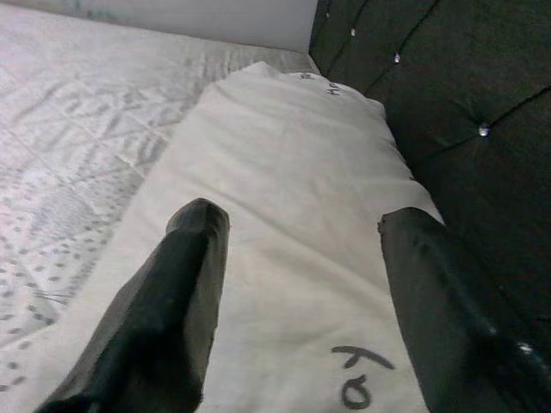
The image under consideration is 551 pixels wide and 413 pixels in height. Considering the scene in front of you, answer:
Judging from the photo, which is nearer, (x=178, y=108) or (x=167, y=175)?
(x=167, y=175)

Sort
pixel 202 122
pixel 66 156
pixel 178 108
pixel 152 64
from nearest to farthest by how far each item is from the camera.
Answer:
pixel 202 122
pixel 66 156
pixel 178 108
pixel 152 64

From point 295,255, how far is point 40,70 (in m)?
0.82

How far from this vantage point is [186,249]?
0.228 ft

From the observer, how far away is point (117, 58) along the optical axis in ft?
2.99

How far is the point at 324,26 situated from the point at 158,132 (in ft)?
2.30

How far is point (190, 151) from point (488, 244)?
34.7cm

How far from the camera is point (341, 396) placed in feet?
0.63

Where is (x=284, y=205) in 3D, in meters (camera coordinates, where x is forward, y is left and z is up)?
(0.286, -0.006, 0.000)

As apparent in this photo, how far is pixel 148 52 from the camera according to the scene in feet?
3.28

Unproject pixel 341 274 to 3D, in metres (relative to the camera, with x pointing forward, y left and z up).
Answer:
(0.237, -0.043, -0.047)

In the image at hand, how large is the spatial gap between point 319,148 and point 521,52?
0.804ft

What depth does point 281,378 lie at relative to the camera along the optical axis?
194 millimetres

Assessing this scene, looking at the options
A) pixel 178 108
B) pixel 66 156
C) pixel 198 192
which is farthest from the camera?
pixel 178 108

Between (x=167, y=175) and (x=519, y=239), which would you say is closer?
(x=167, y=175)

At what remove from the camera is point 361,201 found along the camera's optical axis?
0.990 feet

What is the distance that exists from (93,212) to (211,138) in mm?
221

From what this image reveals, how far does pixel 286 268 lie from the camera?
0.24 meters

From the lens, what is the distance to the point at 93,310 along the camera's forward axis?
20.6 centimetres

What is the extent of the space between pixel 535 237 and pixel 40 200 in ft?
1.87

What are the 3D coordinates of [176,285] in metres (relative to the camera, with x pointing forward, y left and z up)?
(0.061, 0.018, -0.014)

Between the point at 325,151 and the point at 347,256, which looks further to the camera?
the point at 325,151

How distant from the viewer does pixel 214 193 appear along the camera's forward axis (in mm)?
276
